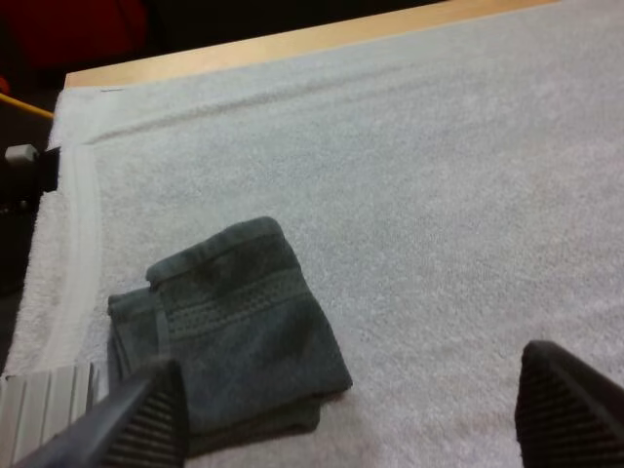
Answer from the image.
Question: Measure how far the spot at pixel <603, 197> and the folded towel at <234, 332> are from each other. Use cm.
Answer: 34.3

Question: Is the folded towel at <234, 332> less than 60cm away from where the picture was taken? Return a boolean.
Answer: true

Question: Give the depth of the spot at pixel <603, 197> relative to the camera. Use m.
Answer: 0.528

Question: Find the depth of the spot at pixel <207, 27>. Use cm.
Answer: 121.9

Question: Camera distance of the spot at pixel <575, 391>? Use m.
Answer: 0.082

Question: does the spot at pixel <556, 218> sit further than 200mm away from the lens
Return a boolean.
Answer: true

